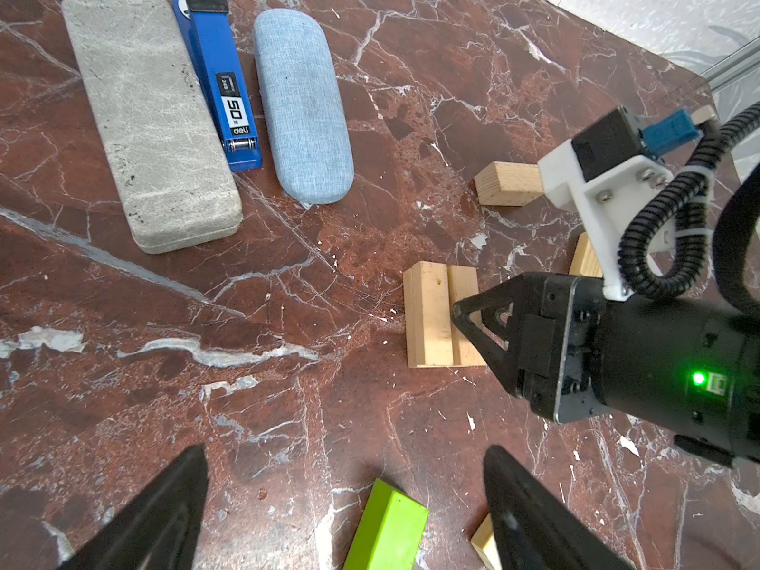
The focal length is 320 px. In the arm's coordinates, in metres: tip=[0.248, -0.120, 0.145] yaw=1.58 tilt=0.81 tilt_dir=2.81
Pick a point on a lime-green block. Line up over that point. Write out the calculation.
Lime-green block: at (393, 523)
Where the gripper would land: (277, 422)
Gap right in the image: about 0.071 m
Gap up in the image: about -0.056 m
Image right, in the arm's axes = (cos(yaw), sin(yaw)) = (cos(1.58), sin(1.58)) = (-0.009, 1.000)
Image up, in the arm's axes = (-sin(yaw), cos(yaw)) = (-1.000, -0.009)
Move = gap right * image right + gap up * image up = 0.071 * (-0.009, 1.000) + (-0.056) * (-1.000, -0.009) = (0.055, 0.072) m
Goal = tip + move = (0.248, -0.120) + (0.055, 0.072) = (0.303, -0.048) m
Distance to move = sqrt(0.055^2 + 0.072^2) = 0.091 m
Lined up already (within 0.02 m)? 0.091 >= 0.02, so no
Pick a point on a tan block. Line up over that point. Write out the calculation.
Tan block: at (507, 183)
Where the gripper would land: (277, 422)
Gap right in the image: about 0.201 m
Gap up in the image: about 0.195 m
Image right, in the arm's axes = (cos(yaw), sin(yaw)) = (cos(1.58), sin(1.58)) = (-0.009, 1.000)
Image up, in the arm's axes = (-sin(yaw), cos(yaw)) = (-1.000, -0.009)
Move = gap right * image right + gap up * image up = 0.201 * (-0.009, 1.000) + 0.195 * (-1.000, -0.009) = (-0.197, 0.199) m
Goal = tip + move = (0.248, -0.120) + (-0.197, 0.199) = (0.051, 0.079) m
Distance to move = sqrt((-0.197)^2 + 0.199^2) = 0.280 m
Lined up already (within 0.02 m)? 0.280 >= 0.02, so no
